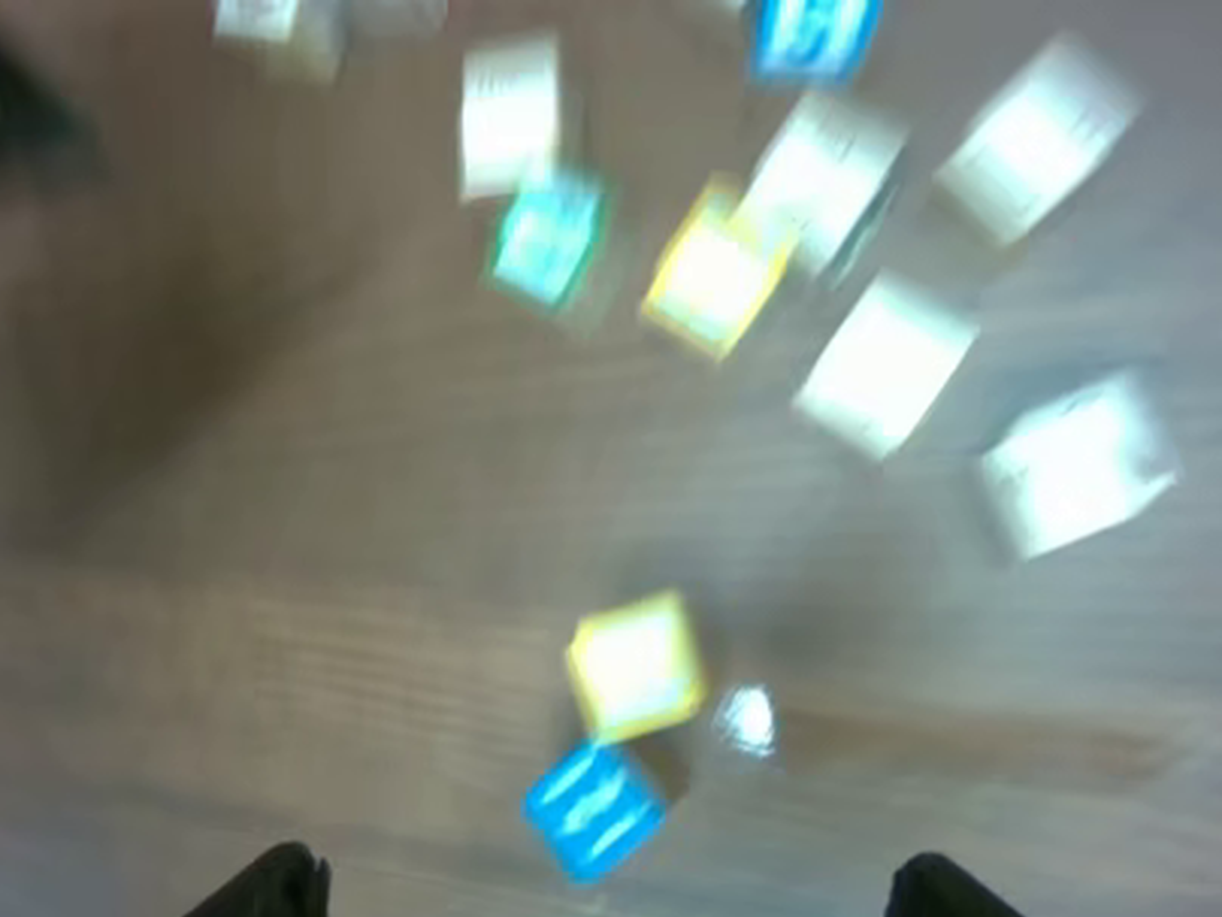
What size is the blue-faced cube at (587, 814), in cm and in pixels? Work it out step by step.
Actual size ≈ 3.3 cm
Endpoints: (551, 845), (639, 772)
Size in pixels = √((639 − 551)² + (845 − 772)²) = 114 px
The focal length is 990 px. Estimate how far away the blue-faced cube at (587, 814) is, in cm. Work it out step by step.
Depth = focal length × actual size ÷ size in pixels = 990 × 3.3 ÷ 114 = 28.7 cm
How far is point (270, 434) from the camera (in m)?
0.340
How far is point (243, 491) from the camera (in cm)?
34.2
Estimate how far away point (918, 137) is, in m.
0.291
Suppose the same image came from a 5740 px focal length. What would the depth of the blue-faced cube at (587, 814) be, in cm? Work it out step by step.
Depth = focal length × actual size ÷ size in pixels = 5740 × 3.3 ÷ 114 = 166.2 cm
